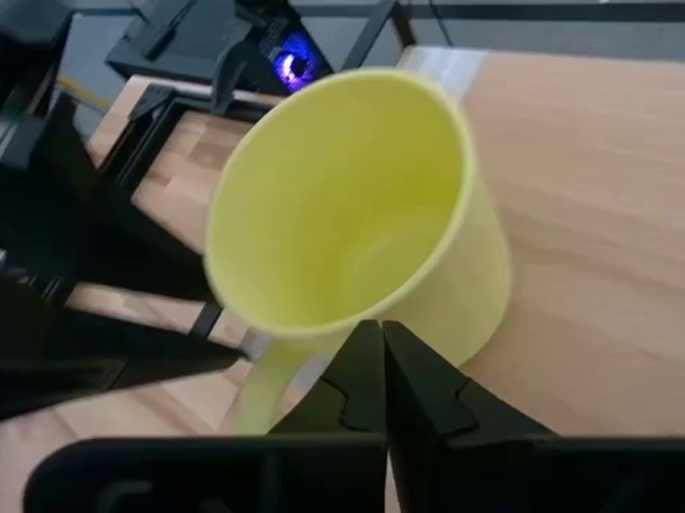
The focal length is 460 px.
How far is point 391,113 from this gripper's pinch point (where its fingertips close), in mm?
76

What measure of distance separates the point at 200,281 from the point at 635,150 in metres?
0.178

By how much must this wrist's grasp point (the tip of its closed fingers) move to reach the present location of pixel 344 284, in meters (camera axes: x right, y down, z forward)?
(-0.010, -0.008, 0.085)

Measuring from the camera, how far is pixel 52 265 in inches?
5.98

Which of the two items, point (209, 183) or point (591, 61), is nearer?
point (591, 61)

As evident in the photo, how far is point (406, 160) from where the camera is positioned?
162mm

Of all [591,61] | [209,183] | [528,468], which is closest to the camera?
[528,468]

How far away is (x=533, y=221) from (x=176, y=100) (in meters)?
0.569

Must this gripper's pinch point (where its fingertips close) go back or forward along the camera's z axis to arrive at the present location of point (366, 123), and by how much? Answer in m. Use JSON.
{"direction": "forward", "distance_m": 0.046}

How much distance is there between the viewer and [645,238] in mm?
172

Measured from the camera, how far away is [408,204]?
18.1 cm

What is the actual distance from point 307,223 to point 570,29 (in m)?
1.140

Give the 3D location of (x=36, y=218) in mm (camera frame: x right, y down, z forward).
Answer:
(-91, -11, 138)

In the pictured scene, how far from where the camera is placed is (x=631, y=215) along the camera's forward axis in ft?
0.583

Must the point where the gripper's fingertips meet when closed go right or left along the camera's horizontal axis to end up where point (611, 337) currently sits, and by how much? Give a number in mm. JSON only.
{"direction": "right", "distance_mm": 86}

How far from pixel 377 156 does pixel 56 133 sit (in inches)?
3.93

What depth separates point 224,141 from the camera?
0.566 metres

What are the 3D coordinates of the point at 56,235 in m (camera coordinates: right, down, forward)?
(-0.089, -0.006, 0.143)

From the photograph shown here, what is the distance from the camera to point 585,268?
0.178m

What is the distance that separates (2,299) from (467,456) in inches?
4.25

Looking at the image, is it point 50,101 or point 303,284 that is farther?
point 303,284

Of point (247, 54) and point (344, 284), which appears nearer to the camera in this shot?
point (344, 284)

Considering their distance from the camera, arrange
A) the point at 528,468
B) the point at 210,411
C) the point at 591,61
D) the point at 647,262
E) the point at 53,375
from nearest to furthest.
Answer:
the point at 528,468
the point at 53,375
the point at 647,262
the point at 591,61
the point at 210,411

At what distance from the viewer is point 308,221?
18.2 centimetres

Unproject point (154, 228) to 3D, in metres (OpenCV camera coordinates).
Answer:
(-0.061, -0.009, 0.152)

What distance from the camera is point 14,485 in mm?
488

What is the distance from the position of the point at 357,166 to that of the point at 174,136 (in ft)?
1.725
